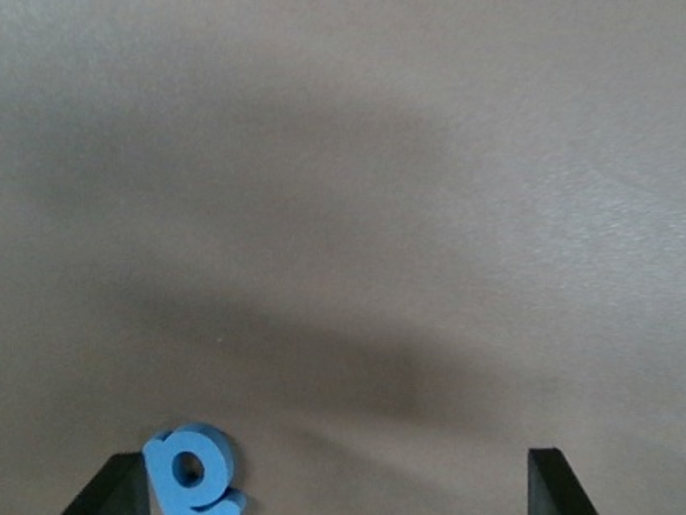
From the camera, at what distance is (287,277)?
195 millimetres

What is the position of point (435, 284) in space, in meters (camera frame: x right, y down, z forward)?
(0.028, 0.008, 0.192)

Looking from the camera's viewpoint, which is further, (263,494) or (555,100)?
(263,494)

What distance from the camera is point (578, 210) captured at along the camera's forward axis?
18.6 cm

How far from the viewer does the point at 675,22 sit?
0.580 feet

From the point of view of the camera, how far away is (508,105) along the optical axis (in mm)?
184

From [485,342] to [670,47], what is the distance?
0.102 m

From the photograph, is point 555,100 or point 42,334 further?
point 42,334

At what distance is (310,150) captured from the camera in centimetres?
19.0

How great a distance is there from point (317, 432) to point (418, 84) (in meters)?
0.109

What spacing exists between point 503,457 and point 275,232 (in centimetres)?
9.7

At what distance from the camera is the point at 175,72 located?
0.625 ft

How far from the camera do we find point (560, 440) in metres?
0.195

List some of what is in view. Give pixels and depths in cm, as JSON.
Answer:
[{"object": "lone blue letter", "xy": [195, 475], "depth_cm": 20.6}]

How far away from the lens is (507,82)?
0.183m

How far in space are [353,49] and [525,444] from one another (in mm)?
129

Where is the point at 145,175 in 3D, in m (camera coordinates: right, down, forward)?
(-0.059, -0.025, 0.195)
